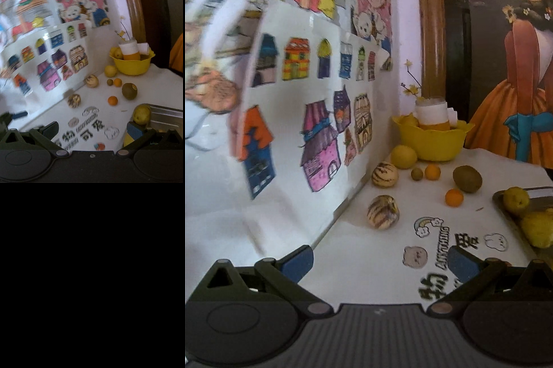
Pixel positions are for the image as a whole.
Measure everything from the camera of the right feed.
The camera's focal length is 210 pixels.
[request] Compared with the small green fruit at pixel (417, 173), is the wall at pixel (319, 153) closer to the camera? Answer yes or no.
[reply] Yes.
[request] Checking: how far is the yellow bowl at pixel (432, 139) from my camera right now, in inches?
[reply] Approx. 18.0 inches.
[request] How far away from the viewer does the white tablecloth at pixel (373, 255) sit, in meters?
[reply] Approx. 0.264 meters.
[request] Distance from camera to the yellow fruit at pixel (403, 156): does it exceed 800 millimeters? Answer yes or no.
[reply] No.
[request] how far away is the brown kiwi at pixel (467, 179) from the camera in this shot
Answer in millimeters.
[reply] Approx. 373 millimeters.
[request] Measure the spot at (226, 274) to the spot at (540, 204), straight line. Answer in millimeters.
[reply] Approx. 487 millimeters.
